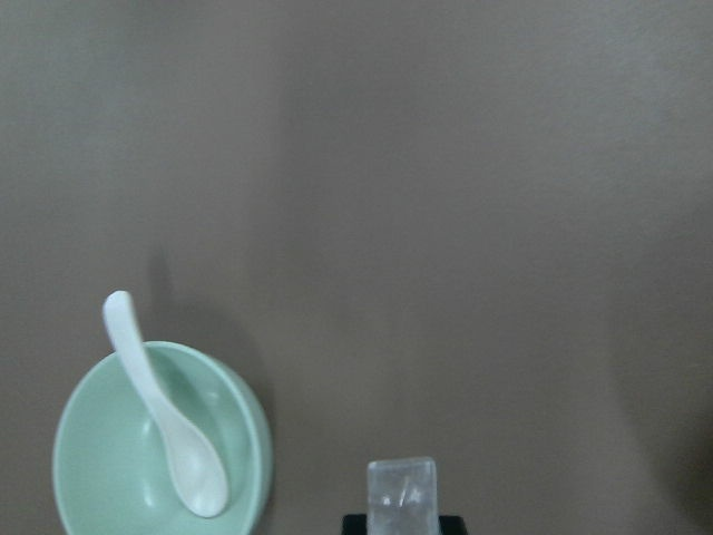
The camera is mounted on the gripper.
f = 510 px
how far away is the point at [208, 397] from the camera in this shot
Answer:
~12.7 in
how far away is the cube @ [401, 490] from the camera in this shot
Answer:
~5.6 in
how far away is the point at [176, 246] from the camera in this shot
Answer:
~14.4 in
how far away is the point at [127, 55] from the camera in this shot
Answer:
~16.0 in
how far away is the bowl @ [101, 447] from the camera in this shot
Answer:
~12.4 in
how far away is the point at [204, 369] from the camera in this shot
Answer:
~11.6 in
